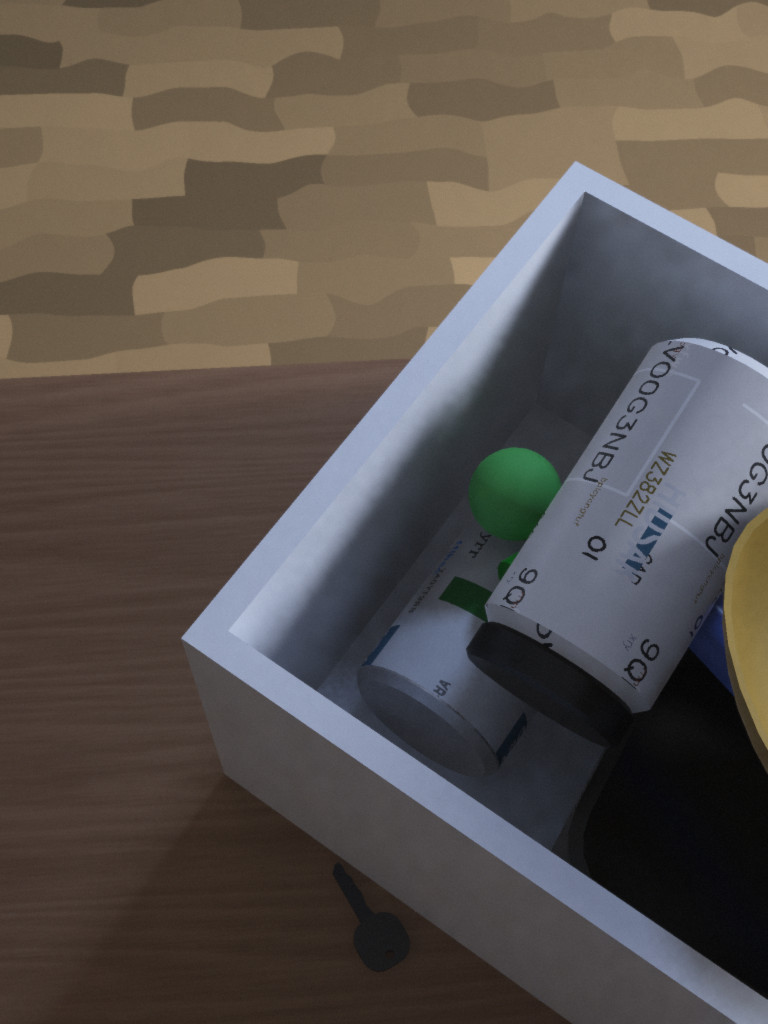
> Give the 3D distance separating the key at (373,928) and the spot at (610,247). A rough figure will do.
It's about 309 millimetres.
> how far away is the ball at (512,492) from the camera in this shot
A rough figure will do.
Roughly 552 millimetres from the viewpoint.
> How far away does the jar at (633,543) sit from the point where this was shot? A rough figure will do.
Estimated at 482 millimetres.
